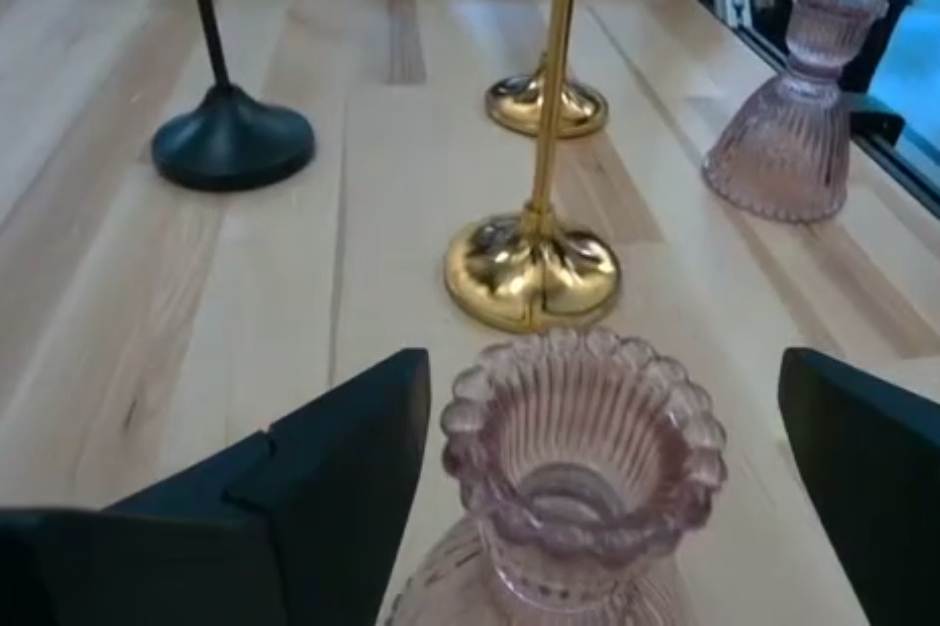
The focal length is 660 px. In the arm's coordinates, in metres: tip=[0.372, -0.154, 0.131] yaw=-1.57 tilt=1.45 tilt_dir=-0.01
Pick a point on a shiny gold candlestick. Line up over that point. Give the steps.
Shiny gold candlestick: pixel (530, 265)
Where the gripper would land: (610, 383)
Gap right in the image: about -0.015 m
Gap up in the image: about 0.127 m
Image right, in the arm's axes = (cos(yaw), sin(yaw)) = (cos(-1.57), sin(-1.57)) = (0.001, -1.000)
Image up, in the arm's axes = (-sin(yaw), cos(yaw)) = (1.000, 0.001)
Move = gap right * image right + gap up * image up = -0.015 * (0.001, -1.000) + 0.127 * (1.000, 0.001) = (0.127, 0.015) m
New position = tip + move = (0.372, -0.154) + (0.127, 0.015) = (0.499, -0.139) m
Distance to move = sqrt(0.127^2 + 0.015^2) = 0.128 m
Lined up already (within 0.02 m)? 0.128 >= 0.02, so no
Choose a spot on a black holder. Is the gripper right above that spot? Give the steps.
Black holder: pixel (237, 144)
Where the gripper would land: (610, 383)
Gap right in the image: about -0.147 m
Gap up in the image: about 0.190 m
Image right, in the arm's axes = (cos(yaw), sin(yaw)) = (cos(-1.57), sin(-1.57)) = (0.001, -1.000)
Image up, in the arm's axes = (-sin(yaw), cos(yaw)) = (1.000, 0.001)
Move = gap right * image right + gap up * image up = -0.147 * (0.001, -1.000) + 0.190 * (1.000, 0.001) = (0.190, 0.147) m
New position = tip + move = (0.372, -0.154) + (0.190, 0.147) = (0.562, -0.007) m
Distance to move = sqrt(0.190^2 + 0.147^2) = 0.240 m
Lined up (within 0.02 m)? 0.240 >= 0.02, so no
